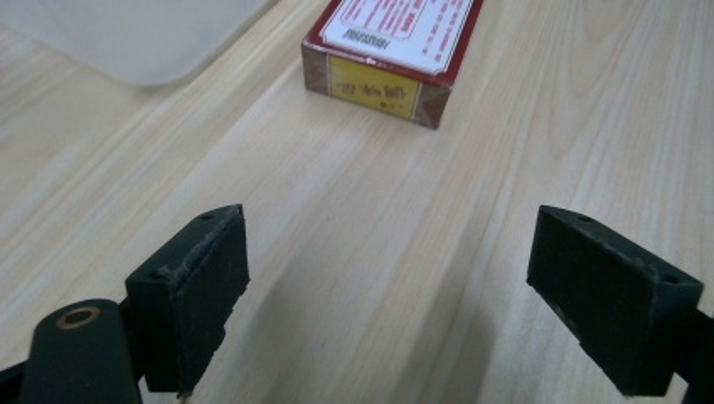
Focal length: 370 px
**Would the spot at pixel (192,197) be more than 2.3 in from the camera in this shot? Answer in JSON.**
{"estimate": true}

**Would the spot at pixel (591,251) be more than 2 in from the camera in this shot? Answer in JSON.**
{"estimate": true}

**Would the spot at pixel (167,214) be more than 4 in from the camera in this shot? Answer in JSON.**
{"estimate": true}

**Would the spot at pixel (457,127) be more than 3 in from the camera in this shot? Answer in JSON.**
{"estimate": true}

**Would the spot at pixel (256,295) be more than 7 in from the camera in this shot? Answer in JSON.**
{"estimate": false}

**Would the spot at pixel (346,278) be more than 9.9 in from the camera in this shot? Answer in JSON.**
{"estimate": false}

